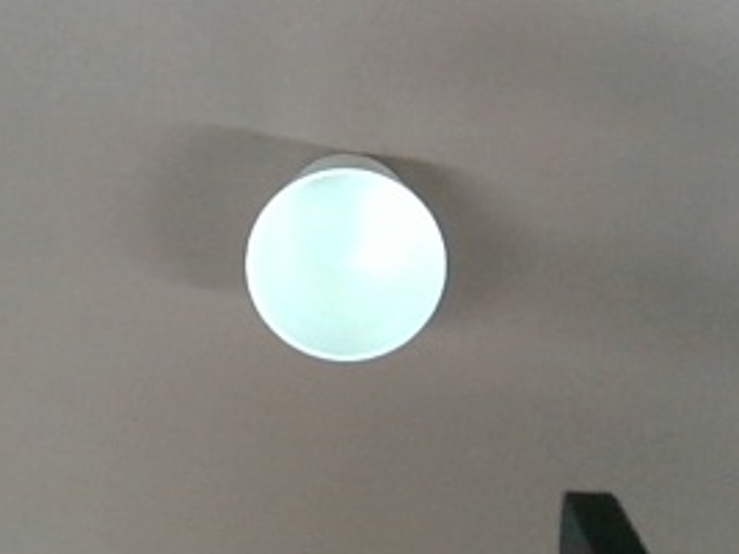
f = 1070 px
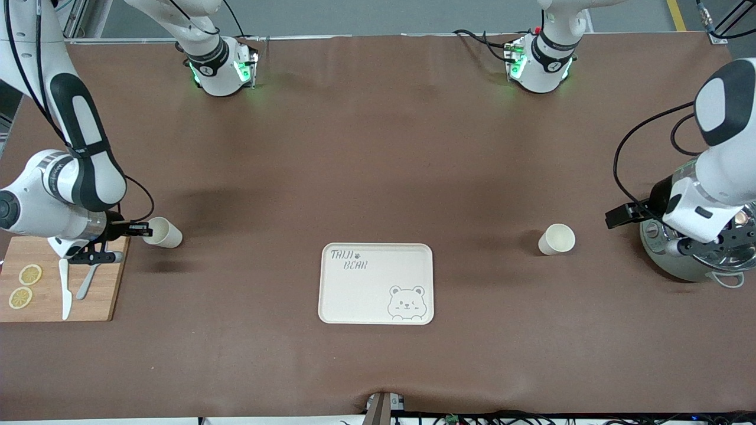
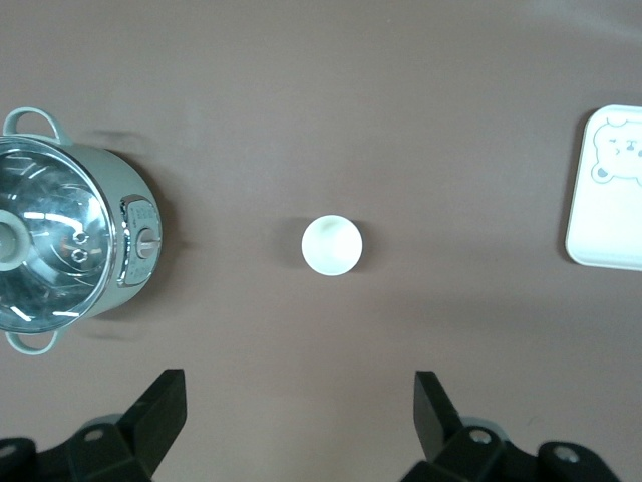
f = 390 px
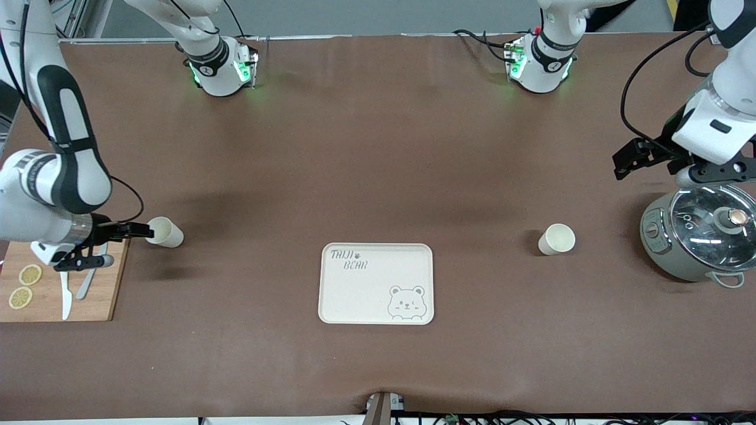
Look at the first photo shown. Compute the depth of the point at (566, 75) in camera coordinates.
About 477 millimetres

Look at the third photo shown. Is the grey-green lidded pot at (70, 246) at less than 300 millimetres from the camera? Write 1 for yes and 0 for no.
0

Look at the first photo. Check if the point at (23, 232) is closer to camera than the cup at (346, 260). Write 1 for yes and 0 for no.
0

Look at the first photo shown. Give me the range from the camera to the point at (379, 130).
About 483 millimetres

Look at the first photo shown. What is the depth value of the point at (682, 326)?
About 515 millimetres

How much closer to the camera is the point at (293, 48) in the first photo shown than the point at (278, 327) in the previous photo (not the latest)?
131 millimetres

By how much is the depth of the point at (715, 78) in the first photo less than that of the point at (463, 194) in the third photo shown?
83 millimetres

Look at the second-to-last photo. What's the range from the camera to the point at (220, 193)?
About 583 millimetres

